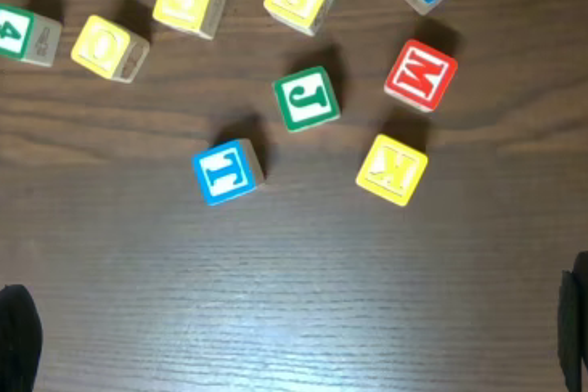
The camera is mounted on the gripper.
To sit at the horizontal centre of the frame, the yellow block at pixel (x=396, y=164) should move left.
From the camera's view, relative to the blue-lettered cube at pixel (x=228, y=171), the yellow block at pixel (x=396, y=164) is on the right.
